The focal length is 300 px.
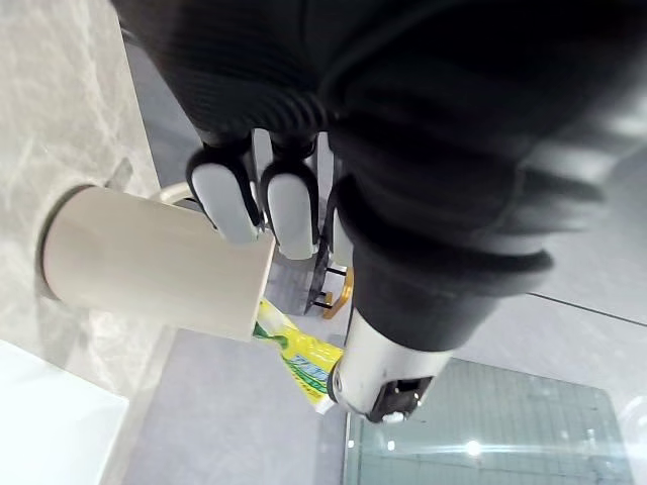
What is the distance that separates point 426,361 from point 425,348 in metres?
0.011

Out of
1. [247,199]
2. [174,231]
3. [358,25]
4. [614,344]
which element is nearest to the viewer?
[358,25]

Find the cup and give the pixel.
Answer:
[153, 267]

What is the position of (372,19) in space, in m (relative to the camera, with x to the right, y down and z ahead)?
(0.006, -0.035, 0.046)

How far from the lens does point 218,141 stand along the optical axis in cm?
9.4

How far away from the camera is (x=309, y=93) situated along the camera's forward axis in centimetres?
6.8

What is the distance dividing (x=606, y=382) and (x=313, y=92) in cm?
125.7

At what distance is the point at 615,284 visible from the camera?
1.151m

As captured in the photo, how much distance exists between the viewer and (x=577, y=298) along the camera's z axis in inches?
41.37

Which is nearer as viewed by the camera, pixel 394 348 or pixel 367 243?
pixel 367 243

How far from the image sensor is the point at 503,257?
0.216ft

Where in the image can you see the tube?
[298,358]

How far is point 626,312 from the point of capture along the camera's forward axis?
1099 mm

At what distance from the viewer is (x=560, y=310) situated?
3.287 feet

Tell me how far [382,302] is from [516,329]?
3.254 feet

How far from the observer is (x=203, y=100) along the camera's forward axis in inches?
2.95

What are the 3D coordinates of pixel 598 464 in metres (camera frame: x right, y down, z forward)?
(0.670, 0.532, 0.763)

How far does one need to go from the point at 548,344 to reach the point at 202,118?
1126mm

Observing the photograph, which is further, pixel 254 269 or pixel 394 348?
pixel 254 269
